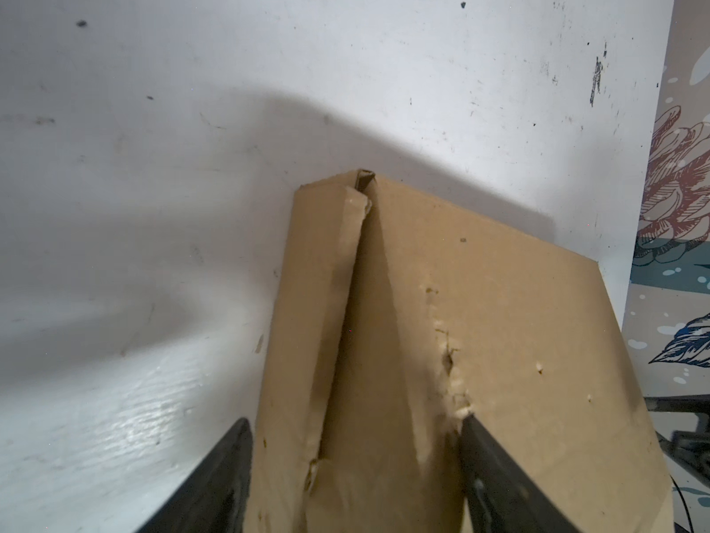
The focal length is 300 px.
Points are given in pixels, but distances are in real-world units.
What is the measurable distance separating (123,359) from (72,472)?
4.0 cm

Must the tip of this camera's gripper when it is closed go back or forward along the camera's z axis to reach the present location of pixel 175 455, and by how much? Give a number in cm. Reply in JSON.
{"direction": "forward", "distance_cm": 3.3}

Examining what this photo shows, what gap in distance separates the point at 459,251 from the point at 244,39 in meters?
0.122

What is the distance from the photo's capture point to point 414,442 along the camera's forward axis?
3.30 inches

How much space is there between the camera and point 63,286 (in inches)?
3.88

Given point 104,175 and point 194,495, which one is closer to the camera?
point 194,495

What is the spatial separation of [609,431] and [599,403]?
15 mm

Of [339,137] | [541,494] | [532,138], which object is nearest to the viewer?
[541,494]

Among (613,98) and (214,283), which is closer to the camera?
(214,283)

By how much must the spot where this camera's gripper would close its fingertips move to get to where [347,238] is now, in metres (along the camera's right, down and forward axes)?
(-0.001, -0.058, 0.009)

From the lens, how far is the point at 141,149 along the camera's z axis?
0.105m

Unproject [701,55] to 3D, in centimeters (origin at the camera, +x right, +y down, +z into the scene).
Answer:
(58.3, -33.2, 49.9)

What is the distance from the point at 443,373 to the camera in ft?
0.337

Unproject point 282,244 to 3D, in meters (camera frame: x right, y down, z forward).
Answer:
(-0.034, -0.010, 0.142)

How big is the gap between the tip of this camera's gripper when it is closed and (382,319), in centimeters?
3.5

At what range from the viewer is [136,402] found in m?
0.116

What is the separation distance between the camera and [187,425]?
129mm

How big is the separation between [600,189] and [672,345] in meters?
0.396

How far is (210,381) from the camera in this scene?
13.2cm

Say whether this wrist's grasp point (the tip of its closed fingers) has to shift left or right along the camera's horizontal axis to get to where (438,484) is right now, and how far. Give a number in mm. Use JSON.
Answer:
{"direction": "right", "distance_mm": 24}

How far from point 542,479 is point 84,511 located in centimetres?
17.9

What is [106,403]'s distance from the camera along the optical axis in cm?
11.1

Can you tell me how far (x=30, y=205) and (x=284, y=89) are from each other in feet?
0.317

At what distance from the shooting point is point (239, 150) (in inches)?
4.87

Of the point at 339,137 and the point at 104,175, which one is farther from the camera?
the point at 339,137

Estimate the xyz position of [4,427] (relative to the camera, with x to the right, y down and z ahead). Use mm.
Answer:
(-112, 48, 96)

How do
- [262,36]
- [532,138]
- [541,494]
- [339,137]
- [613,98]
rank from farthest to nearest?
[613,98] > [532,138] > [339,137] > [262,36] > [541,494]
